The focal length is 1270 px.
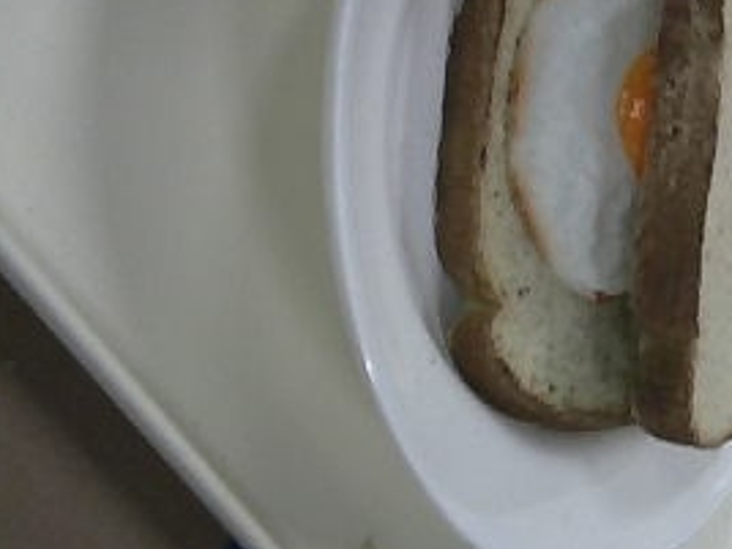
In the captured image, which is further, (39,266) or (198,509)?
(198,509)

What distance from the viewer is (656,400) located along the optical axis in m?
0.301

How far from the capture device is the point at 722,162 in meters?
0.293

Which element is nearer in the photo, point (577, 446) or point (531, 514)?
point (531, 514)

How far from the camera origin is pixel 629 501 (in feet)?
1.066

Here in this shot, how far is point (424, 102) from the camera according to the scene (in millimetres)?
292

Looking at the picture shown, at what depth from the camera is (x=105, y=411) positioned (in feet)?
0.805

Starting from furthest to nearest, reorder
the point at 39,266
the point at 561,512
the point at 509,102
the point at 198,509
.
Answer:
the point at 561,512 → the point at 509,102 → the point at 198,509 → the point at 39,266

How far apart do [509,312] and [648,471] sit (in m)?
0.073

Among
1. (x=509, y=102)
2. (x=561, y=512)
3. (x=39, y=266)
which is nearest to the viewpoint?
(x=39, y=266)

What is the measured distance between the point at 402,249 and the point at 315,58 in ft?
0.154

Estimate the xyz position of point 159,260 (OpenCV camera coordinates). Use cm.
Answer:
(-3.8, -0.3, 24.7)

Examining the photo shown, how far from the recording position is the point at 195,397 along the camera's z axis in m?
0.257

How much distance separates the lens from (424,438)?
0.269 metres

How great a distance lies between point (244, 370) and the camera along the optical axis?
26.5cm

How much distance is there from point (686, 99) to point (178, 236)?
0.376 feet

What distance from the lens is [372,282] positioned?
0.249m

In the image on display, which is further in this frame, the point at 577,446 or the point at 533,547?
the point at 577,446

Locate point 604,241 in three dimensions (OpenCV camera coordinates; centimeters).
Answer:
(5.8, -0.8, 30.3)

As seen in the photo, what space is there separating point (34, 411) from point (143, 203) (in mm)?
42

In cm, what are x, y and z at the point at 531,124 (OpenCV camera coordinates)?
(3.8, -3.4, 28.8)

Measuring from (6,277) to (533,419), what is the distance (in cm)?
13.7

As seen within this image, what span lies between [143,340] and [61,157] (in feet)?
0.125
